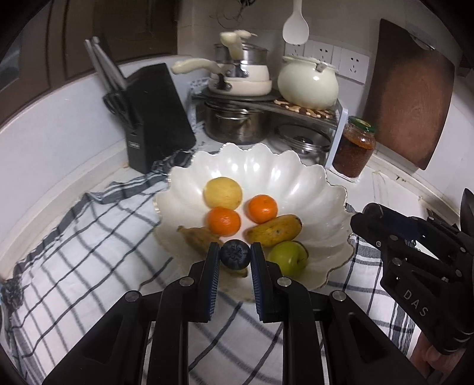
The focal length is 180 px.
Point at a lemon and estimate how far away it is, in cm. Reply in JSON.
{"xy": [222, 191], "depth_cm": 26.6}
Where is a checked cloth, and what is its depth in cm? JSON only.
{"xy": [102, 251], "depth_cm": 23.4}
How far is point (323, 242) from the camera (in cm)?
24.7
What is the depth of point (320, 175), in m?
0.301
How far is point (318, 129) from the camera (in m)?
0.502
